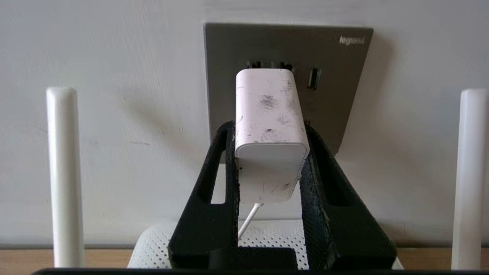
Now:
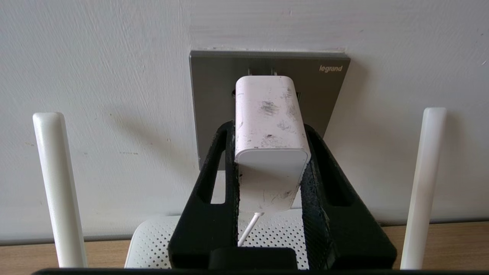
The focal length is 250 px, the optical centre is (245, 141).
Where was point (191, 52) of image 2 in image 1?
[207, 23]
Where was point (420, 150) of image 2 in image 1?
[461, 137]
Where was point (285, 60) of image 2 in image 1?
[302, 30]
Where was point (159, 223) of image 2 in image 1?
[167, 228]
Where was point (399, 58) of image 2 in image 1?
[427, 32]
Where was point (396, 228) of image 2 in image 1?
[438, 250]
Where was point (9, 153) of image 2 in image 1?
[22, 140]
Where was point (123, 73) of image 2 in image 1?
[138, 50]
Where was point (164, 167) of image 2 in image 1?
[175, 161]
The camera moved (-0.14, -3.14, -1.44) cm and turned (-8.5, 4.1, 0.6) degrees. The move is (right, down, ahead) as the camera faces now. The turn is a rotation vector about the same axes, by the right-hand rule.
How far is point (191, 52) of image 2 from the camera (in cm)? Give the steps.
Match in image 1: (207, 23)
Lens distortion: small
With the camera's turn undone = (207, 23) rotated by (8.5, -4.1, -0.6) degrees = (183, -28)
Parallax in y = -28 - 52 = -80 px
Pixels from centre = -28 - 141 = -169 px
Depth = (focal length * move down - pixels from centre * move ahead) / parallax = (250 * (-3.14) - (-169) * (-1.44)) / (-80) = (-785 - 243.36) / (-80) = -1028.36 / (-80) = 12.9 cm
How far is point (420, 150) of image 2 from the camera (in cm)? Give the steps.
Match in image 1: (461, 137)
Lens distortion: small
With the camera's turn undone = (461, 137) rotated by (8.5, -4.1, -0.6) degrees = (434, 99)
Parallax in y = 99 - 150 = -51 px
Pixels from centre = 99 - 141 = -42 px
Depth = (focal length * move down - pixels from centre * move ahead) / parallax = (250 * (-3.14) - (-42) * (-1.44)) / (-51) = (-785 - 60.48) / (-51) = -845.48 / (-51) = 16.6 cm
